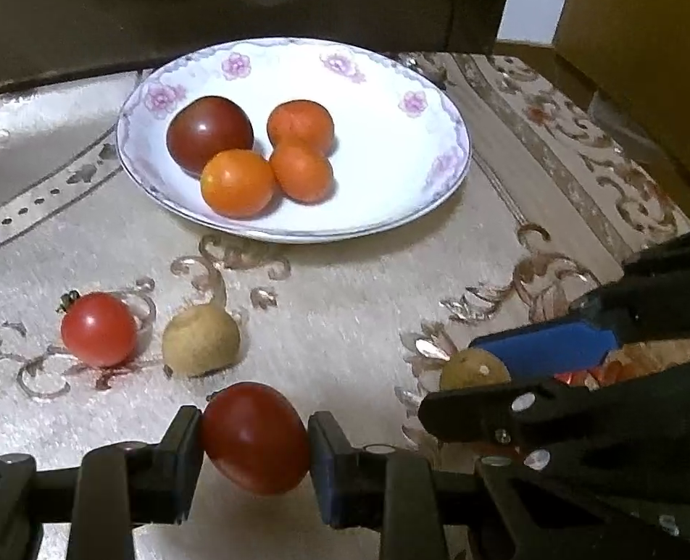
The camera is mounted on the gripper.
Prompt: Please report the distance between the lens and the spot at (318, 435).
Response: roughly 12.8 centimeters

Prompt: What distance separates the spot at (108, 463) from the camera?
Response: roughly 8.7 centimeters

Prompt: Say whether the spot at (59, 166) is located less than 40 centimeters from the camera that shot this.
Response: yep

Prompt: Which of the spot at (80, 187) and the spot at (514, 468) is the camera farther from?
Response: the spot at (80, 187)

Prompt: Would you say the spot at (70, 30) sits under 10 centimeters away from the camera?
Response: nope

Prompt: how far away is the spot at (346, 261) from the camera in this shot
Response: roughly 25.2 centimeters

